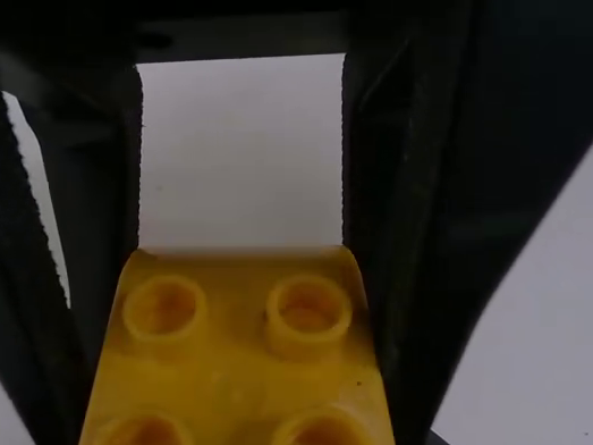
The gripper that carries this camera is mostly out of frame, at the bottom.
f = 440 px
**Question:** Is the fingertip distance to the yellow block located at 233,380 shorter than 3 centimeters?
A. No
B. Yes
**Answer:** A

